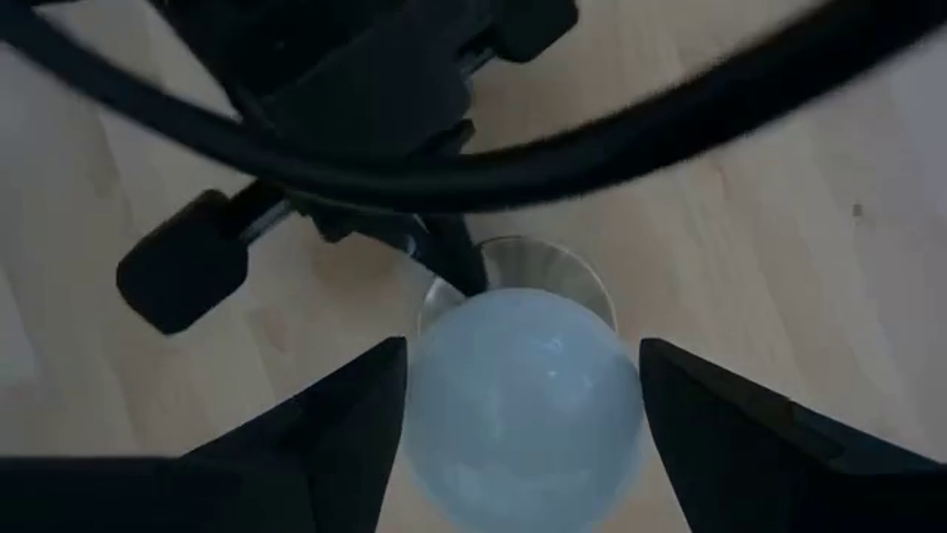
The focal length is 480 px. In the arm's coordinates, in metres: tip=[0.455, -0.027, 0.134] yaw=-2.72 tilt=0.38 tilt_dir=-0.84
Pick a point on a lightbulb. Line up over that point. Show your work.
Lightbulb: at (521, 388)
Going straight down, the gripper lands at: (523, 351)
Error right in the image ≈ -0.001 m
Error up in the image ≈ -0.007 m
Image right, in the arm's axes = (cos(yaw), sin(yaw)) = (cos(-2.72), sin(-2.72)) = (-0.912, -0.409)
Image up, in the arm's axes = (-sin(yaw), cos(yaw)) = (0.409, -0.912)
Move = error right * image right + error up * image up = -0.001 * (-0.912, -0.409) + (-0.007) * (0.409, -0.912) = (-0.002, 0.007) m
Target = tip + move = (0.455, -0.027) + (-0.002, 0.007) = (0.453, -0.020) m
Distance to move = sqrt((-0.002)^2 + 0.007^2) = 0.007 m
Lined up before moving (within 0.02 m)? 0.007 < 0.02, so yes
